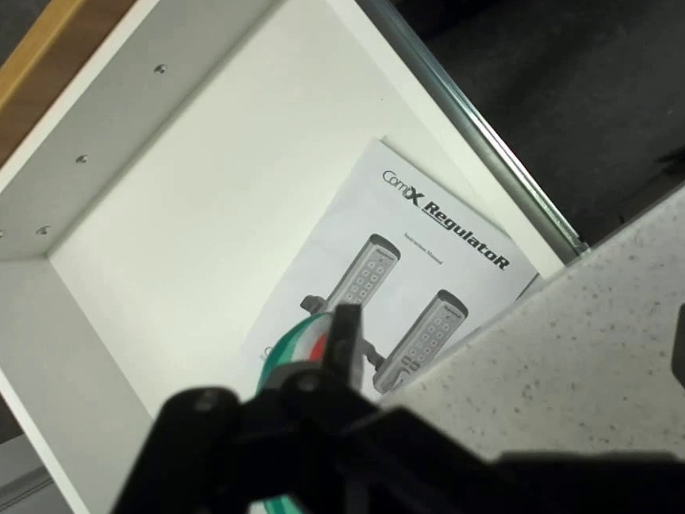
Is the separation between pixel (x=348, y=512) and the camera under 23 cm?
Yes.
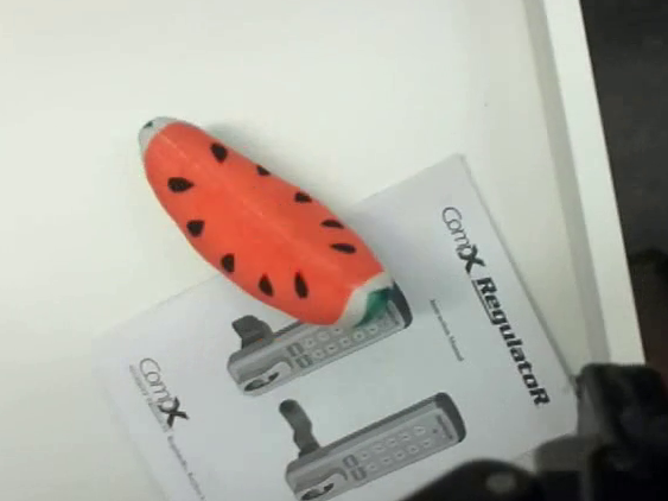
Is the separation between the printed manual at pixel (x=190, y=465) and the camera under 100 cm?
Yes.
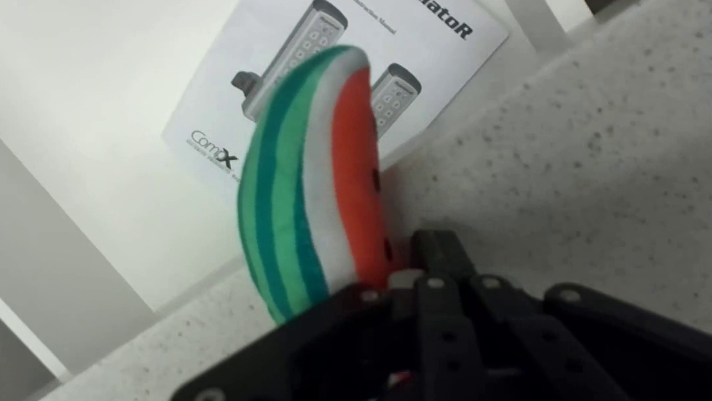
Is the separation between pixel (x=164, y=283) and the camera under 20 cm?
No.
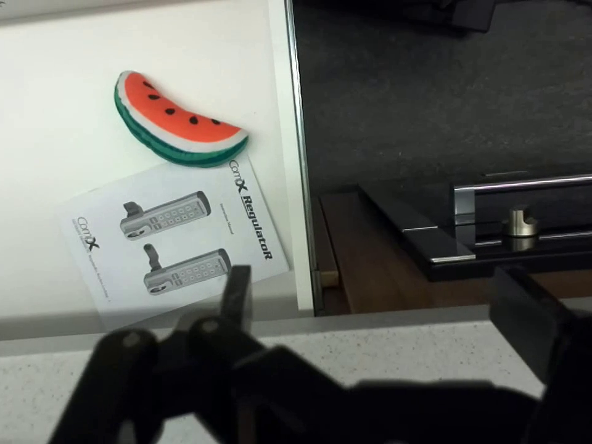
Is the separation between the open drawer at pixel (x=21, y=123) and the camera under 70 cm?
Yes.
